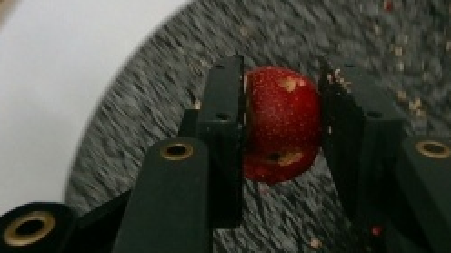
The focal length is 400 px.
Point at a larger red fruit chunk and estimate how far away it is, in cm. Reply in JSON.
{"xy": [282, 97], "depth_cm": 9.8}
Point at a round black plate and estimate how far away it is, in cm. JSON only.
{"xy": [382, 8], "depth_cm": 17.5}
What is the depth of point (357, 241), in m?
0.133
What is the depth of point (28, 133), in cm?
27.2
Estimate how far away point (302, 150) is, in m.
0.097
